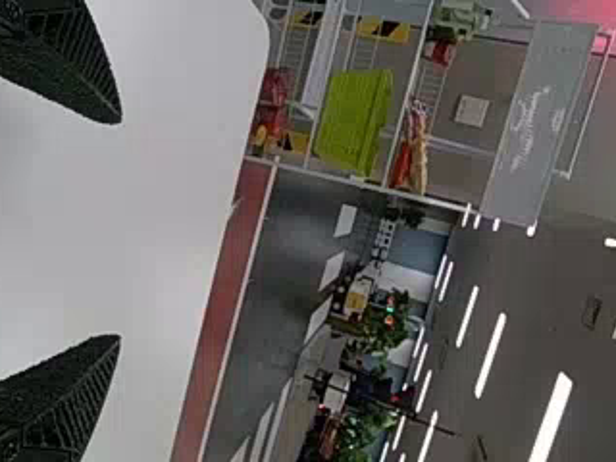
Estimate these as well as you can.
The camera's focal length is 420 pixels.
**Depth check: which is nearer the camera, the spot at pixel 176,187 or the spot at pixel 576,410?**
It's the spot at pixel 176,187.

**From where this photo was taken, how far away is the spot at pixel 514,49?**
Maybe 192 centimetres.

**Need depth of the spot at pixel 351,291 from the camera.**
Approximately 876 centimetres.

